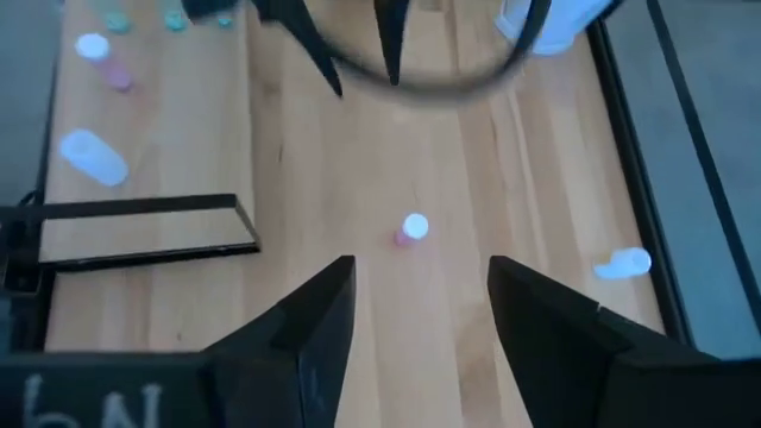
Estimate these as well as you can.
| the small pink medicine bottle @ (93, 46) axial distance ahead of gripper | 0.292 metres |
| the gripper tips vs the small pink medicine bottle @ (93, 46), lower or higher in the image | Lower |
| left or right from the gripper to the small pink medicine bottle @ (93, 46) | Left |
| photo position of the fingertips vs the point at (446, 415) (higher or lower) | Higher |
